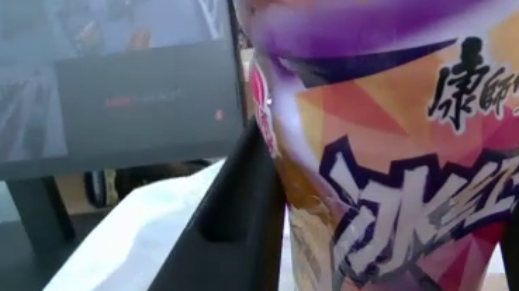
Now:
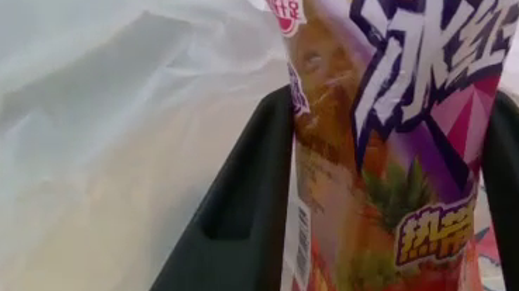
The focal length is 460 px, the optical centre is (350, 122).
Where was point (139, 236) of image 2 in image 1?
out of view
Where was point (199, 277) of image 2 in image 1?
on the gripper
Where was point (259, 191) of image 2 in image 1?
on the gripper
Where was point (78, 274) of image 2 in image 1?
out of view
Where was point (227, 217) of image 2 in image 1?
on the gripper
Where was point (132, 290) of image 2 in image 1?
out of view
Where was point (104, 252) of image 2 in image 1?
out of view
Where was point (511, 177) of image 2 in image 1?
on the gripper
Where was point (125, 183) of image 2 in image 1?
out of view
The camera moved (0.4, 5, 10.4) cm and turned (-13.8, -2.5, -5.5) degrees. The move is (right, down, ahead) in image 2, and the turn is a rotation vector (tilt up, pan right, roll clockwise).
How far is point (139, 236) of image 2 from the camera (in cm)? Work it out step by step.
Match in image 1: out of view, so can't triangulate
Depth by eye ≈ 15.4 cm
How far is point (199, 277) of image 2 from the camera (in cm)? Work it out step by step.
Match in image 1: it moves with the camera, so can't triangulate
Depth by eye ≈ 7.1 cm
